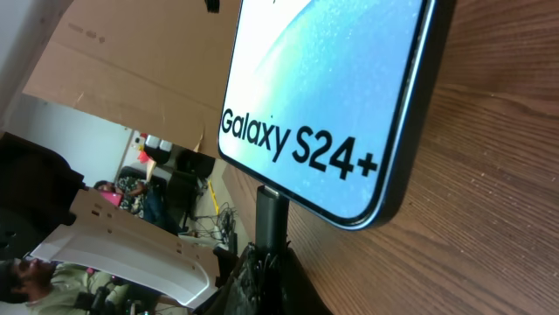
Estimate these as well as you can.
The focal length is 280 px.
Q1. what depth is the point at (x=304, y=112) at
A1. 7.1 centimeters, roughly.

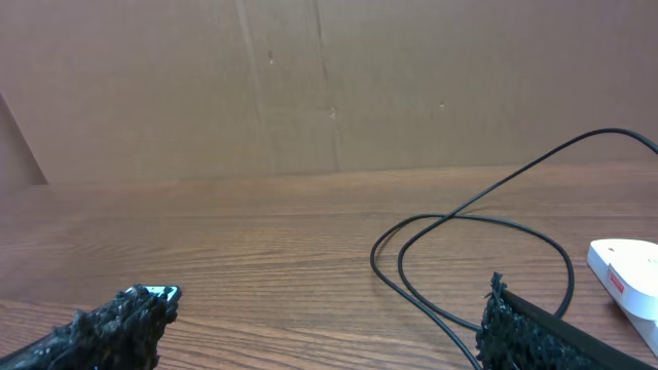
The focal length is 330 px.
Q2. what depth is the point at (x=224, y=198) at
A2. 63.4 centimeters, roughly.

